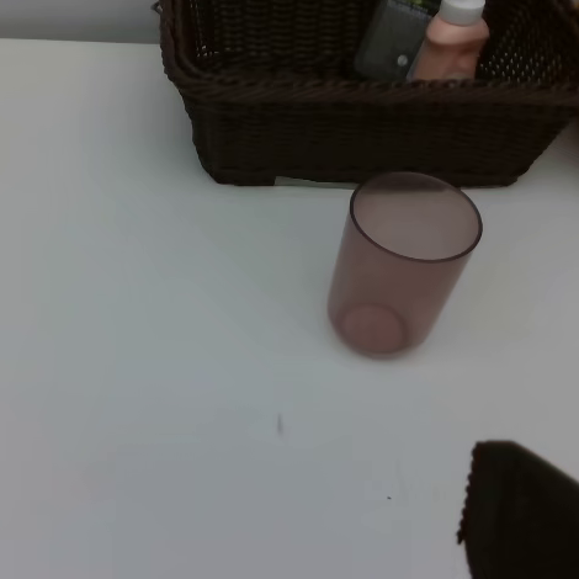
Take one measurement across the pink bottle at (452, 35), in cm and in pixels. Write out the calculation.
Physical size ≈ 4.0 cm
Endpoints: (427, 28), (483, 45)
Size in pixels = sqrt((483 - 427)^2 + (45 - 28)^2) = 59 px
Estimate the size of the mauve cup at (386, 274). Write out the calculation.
Physical size ≈ 10.6 cm
Endpoints: (351, 346), (435, 179)
Size in pixels = sqrt((435 - 351)^2 + (346 - 179)^2) = 187 px
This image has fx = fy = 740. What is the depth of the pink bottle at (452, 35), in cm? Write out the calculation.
Depth = focal length * physical size / size in pixels = 740 * 4.0 / 59 = 50.2 cm
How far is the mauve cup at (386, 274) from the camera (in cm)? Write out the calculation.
Depth = focal length * physical size / size in pixels = 740 * 10.6 / 187 = 41.9 cm
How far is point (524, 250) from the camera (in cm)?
51.3
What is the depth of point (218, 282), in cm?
48.0
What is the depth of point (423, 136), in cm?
49.5
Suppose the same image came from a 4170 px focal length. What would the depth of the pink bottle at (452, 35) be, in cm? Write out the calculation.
Depth = focal length * physical size / size in pixels = 4170 * 4.0 / 59 = 282.7 cm
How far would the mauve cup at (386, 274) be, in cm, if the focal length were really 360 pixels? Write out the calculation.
Depth = focal length * physical size / size in pixels = 360 * 10.6 / 187 = 20.4 cm
